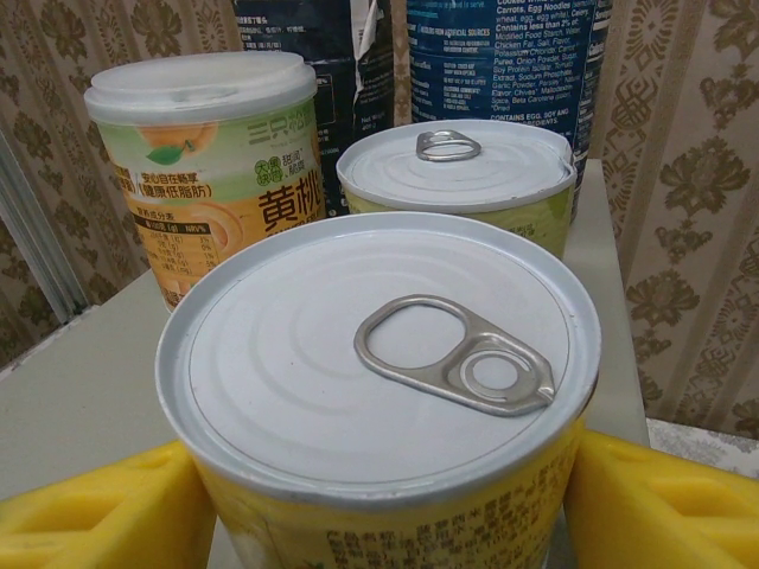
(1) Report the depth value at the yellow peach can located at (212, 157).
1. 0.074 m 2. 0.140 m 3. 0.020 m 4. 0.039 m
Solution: 2. 0.140 m
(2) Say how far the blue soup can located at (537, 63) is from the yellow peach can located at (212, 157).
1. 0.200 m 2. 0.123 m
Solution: 2. 0.123 m
